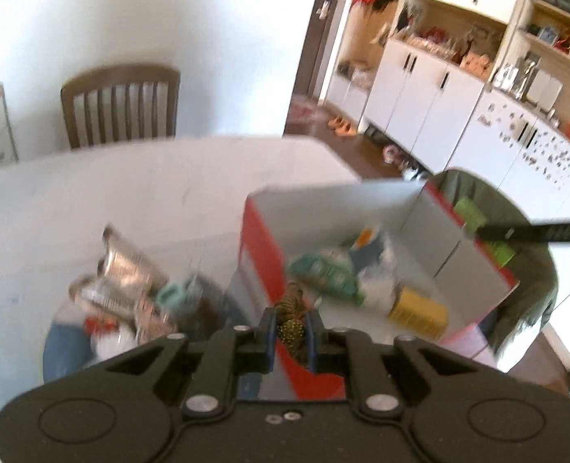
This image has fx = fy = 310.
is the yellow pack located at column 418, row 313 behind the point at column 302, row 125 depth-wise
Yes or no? no
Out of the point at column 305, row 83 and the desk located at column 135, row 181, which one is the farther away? point at column 305, row 83
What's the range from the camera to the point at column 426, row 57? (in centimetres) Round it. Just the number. 181
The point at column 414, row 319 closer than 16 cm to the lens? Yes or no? no
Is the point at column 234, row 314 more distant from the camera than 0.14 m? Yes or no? yes
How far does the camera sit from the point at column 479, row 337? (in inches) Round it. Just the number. 14
